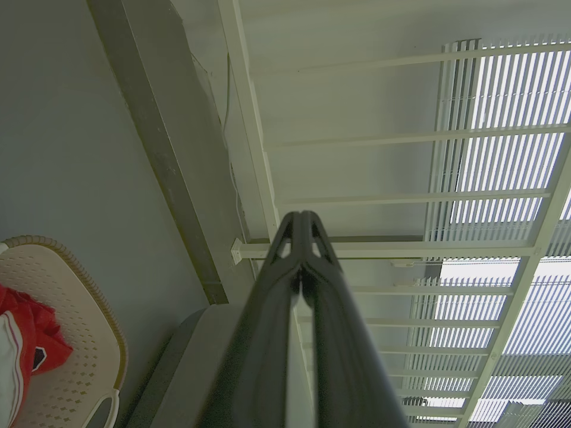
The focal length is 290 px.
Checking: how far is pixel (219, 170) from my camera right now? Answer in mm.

The range from the camera to pixel (219, 170) is 957 millimetres.

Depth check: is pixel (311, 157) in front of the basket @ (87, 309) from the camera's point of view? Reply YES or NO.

NO.

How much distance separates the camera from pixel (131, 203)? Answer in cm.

The z-distance from the camera to pixel (131, 203) is 66 centimetres.

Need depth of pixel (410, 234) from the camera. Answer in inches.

Seen from the camera, pixel (410, 234) lies at a depth of 40 inches.

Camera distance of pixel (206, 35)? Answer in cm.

The range from the camera to pixel (206, 35) is 79 centimetres.

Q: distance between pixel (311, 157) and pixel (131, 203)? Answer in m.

Pixel (311, 157) and pixel (131, 203) are 0.54 metres apart.

